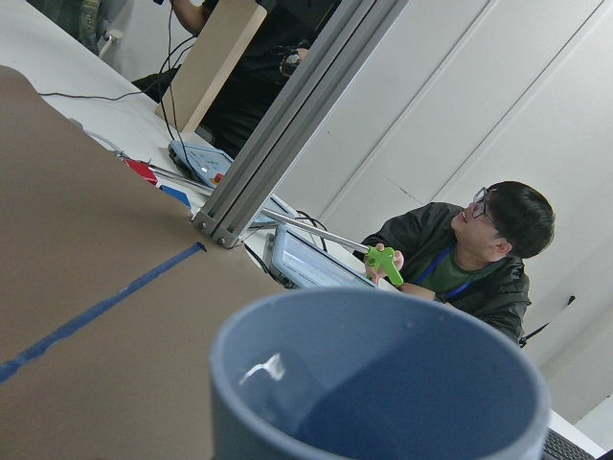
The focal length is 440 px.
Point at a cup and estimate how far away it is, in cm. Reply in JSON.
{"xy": [384, 402], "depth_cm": 17.4}
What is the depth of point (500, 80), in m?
2.251
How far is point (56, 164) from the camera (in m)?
0.508
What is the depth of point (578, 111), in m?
2.220
